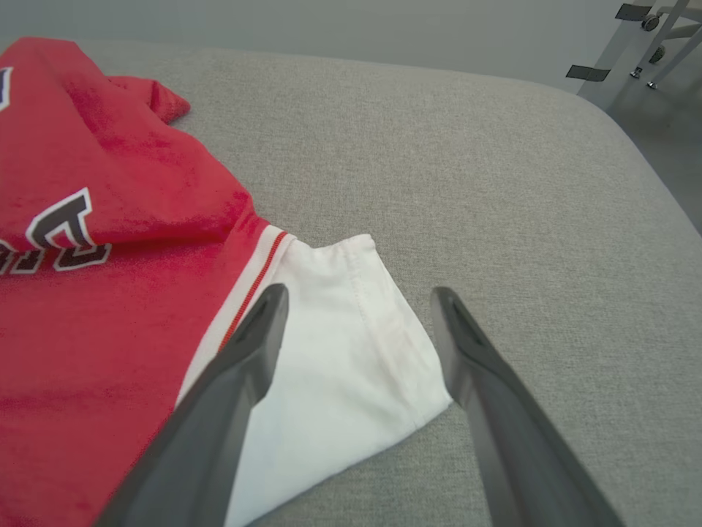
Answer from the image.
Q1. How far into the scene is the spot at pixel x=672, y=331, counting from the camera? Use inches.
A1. 8.4 inches.

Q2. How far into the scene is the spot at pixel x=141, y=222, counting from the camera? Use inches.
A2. 6.5 inches.

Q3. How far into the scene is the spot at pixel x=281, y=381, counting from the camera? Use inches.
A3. 6.3 inches.

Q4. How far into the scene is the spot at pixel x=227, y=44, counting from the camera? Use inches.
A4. 21.2 inches.

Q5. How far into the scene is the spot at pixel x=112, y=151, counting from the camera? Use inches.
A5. 7.3 inches.

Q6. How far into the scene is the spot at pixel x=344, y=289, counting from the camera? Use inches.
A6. 7.3 inches.

